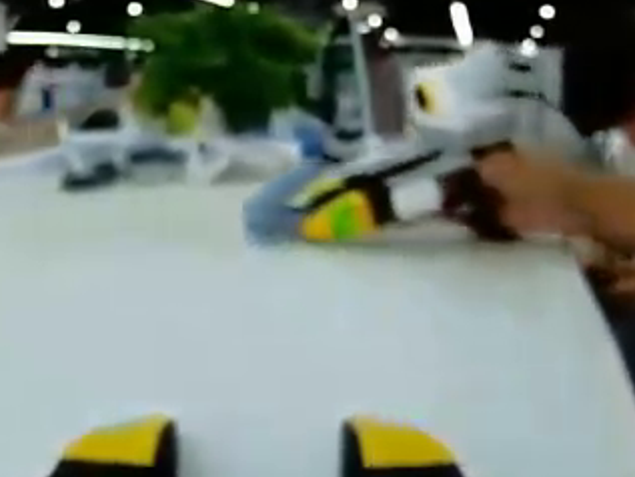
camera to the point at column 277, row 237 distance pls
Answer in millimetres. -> 325 millimetres
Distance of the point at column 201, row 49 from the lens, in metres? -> 0.522 metres
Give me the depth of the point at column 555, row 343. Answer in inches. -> 7.3 inches
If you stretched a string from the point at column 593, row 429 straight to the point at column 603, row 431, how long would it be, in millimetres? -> 5 millimetres
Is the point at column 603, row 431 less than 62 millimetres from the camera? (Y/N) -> N
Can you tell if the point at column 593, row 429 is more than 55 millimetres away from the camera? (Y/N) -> Y
